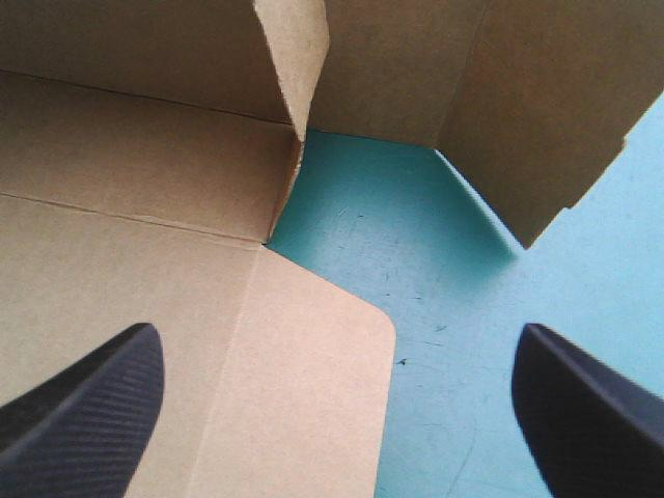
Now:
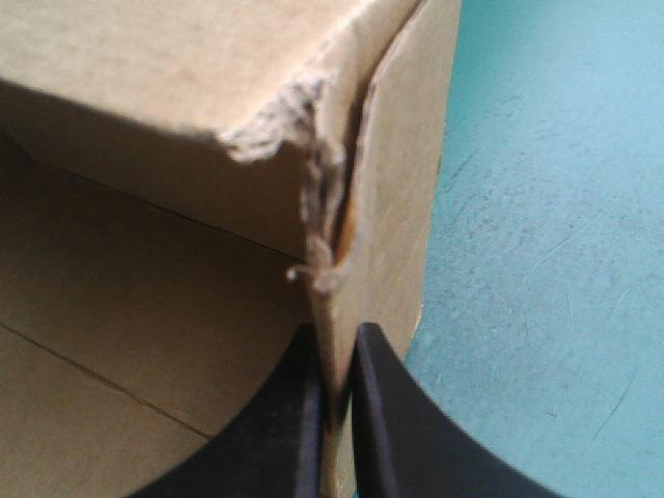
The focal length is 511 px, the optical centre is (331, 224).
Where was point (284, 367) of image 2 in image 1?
on the gripper
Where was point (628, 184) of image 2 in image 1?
out of view
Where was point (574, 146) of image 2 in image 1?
out of view
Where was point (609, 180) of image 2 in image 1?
out of view
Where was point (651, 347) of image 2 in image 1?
hidden
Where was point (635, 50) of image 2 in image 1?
out of view
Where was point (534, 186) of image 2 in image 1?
out of view
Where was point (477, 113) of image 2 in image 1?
out of view
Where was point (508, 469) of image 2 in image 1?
on the gripper
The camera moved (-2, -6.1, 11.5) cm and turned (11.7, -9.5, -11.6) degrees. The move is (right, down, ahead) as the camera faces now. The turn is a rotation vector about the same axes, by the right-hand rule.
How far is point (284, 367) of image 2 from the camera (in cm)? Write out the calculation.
Match in image 1: it moves with the camera, so can't triangulate
Depth by eye ≈ 9.6 cm
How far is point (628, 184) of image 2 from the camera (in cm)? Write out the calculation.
Match in image 1: out of view, so can't triangulate
Depth by eye ≈ 34.7 cm
